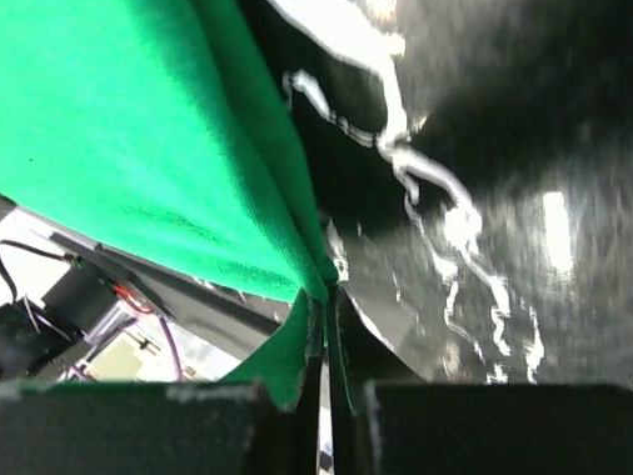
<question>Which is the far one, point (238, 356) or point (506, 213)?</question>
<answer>point (238, 356)</answer>
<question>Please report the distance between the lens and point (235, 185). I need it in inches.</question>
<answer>5.2 inches</answer>
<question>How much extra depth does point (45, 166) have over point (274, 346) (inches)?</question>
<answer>4.6 inches</answer>
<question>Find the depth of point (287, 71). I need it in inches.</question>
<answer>4.2 inches</answer>
